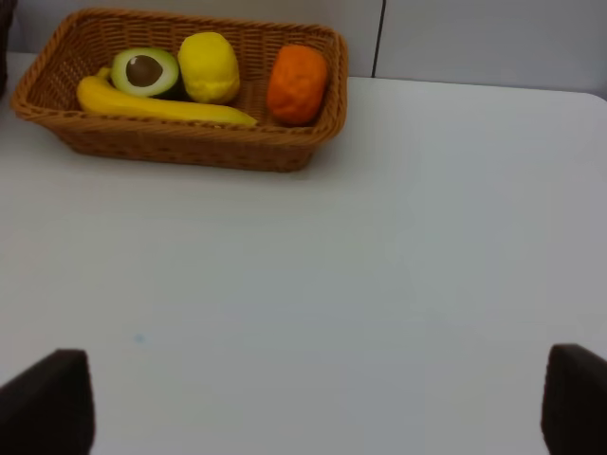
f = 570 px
Input: right of the claw: the light basket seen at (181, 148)? Write 1 for yes and 0 for no.
Output: 0
Input: How far forward, along the gripper's axis, is the light basket from the tips of the jaws?
Output: about 41.8 cm
